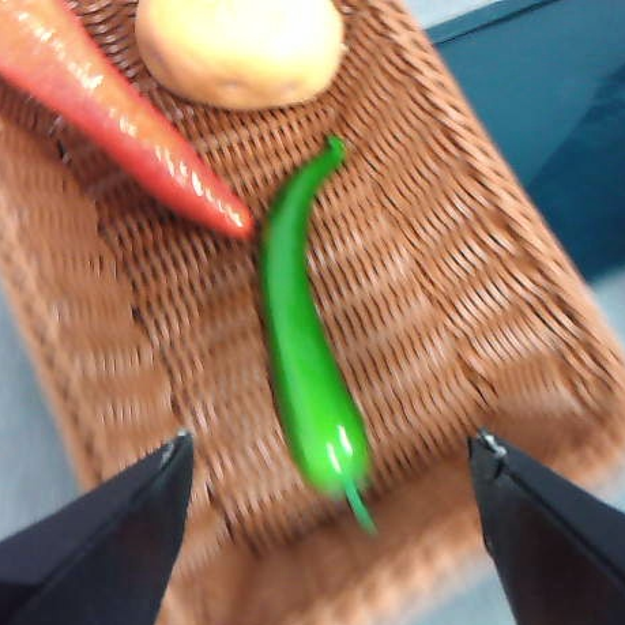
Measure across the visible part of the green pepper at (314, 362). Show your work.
Actual span ≈ 14.6 cm
Opposite edges: (298, 169), (325, 495)
Span in pixels = √((325 - 298)² + (495 - 169)²) = 327 px
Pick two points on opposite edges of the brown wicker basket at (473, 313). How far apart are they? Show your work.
Actual span ≈ 19.6 cm
Opposite edges: (37, 368), (501, 158)
Span in pixels = √((501 - 37)² + (368 - 158)²) = 509 px
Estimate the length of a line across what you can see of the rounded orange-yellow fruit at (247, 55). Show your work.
Actual span ≈ 9.0 cm
Opposite edges: (140, 55), (343, 55)
Span in pixels = 343 - 140 = 203 px
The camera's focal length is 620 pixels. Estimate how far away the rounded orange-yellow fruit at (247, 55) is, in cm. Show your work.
Distance from the camera = focal length × actual span / span in pixels = 620 × 9.0 / 203 = 27.5 cm
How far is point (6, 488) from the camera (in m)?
0.265
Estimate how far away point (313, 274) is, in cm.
28.7
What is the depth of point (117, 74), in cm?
25.8
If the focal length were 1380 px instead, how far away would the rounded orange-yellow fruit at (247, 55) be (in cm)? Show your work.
Distance from the camera = focal length × actual span / span in pixels = 1380 × 9.0 / 203 = 61.2 cm
